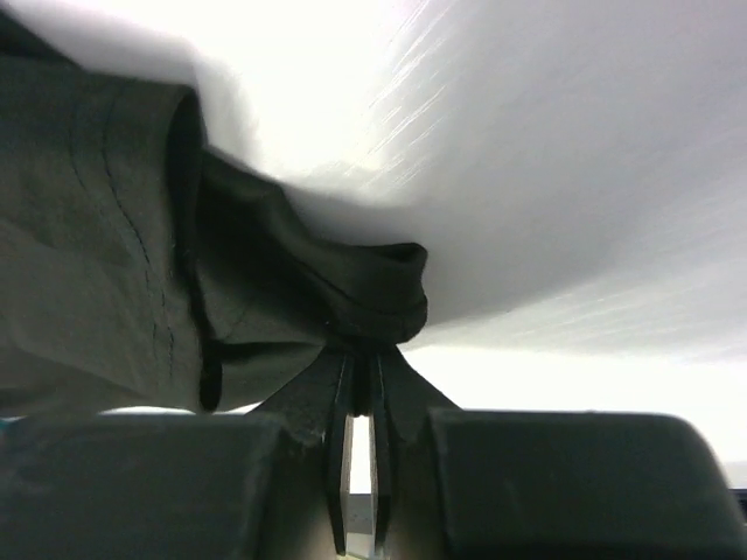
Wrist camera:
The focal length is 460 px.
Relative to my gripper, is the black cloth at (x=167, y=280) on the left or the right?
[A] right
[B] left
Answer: B
